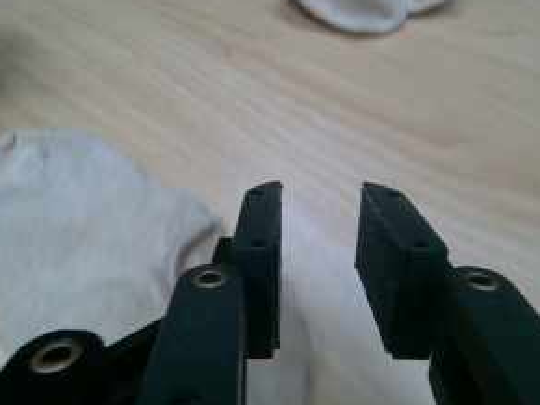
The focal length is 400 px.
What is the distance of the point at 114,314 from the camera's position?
146 millimetres

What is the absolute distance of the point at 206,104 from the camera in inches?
8.21

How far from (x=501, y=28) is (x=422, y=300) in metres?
0.23

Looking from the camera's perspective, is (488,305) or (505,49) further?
(505,49)

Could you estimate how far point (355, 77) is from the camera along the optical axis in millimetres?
215

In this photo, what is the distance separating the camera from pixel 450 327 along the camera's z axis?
65 mm

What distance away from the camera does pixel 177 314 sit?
6.2 cm

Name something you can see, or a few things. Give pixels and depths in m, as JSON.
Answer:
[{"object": "sock", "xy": [71, 231], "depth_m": 0.170}]

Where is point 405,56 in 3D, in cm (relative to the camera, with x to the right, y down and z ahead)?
(7.6, -8.2, 22.3)

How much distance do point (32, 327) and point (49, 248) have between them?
33 millimetres

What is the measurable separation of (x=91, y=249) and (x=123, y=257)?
0.56 inches

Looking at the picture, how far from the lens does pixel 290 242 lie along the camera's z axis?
0.526 feet

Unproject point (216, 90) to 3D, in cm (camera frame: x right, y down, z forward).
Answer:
(-2.8, -5.9, 21.5)

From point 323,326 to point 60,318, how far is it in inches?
3.70

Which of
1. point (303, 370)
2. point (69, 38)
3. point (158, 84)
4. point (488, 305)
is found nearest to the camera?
point (488, 305)

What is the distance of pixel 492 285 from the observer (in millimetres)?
66

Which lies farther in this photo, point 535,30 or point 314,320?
point 535,30

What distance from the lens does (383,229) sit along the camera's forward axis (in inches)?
3.19
